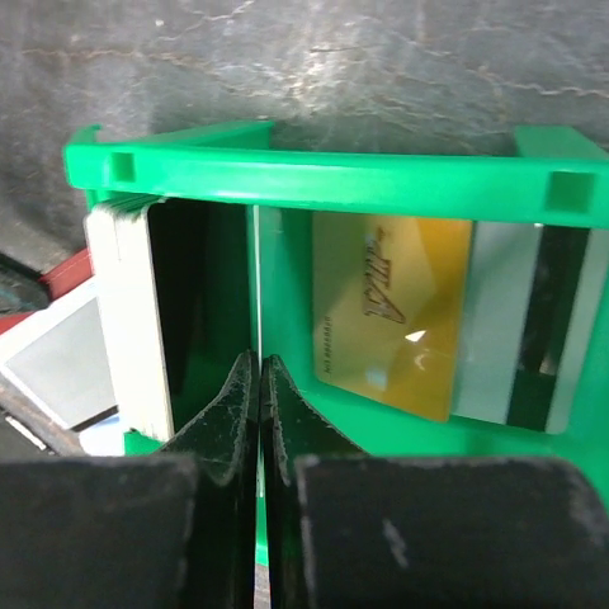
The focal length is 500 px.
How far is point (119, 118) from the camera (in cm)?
19.9
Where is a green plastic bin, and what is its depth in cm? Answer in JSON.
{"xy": [563, 180], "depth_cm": 8.1}
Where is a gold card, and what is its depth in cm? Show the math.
Location: (388, 272)
Edge pixels: (313, 310), (461, 321)
Size in pixels = √((461 - 313)² + (321 - 310)²) = 148 px
Real size ≈ 5.2 cm
Distance from the camera = focal length · real size / size in pixels = 500 · 5.2 / 148 = 17.6 cm
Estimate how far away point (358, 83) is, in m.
0.159
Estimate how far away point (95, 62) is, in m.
0.193
